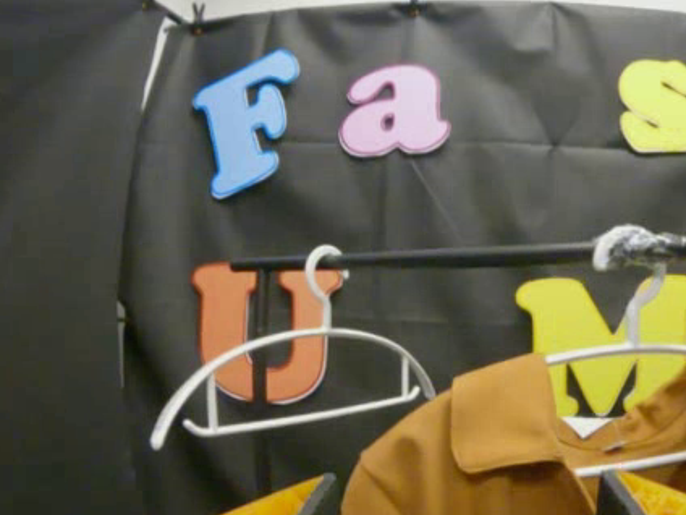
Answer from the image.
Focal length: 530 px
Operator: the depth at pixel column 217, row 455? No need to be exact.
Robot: Pixel column 217, row 455 has a depth from the camera of 91 centimeters.
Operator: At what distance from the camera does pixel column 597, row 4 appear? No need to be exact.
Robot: In camera coordinates, pixel column 597, row 4 has a depth of 86 centimeters.
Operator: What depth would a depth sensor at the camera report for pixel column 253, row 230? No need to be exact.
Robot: The estimated depth of pixel column 253, row 230 from the camera is 97 centimeters.
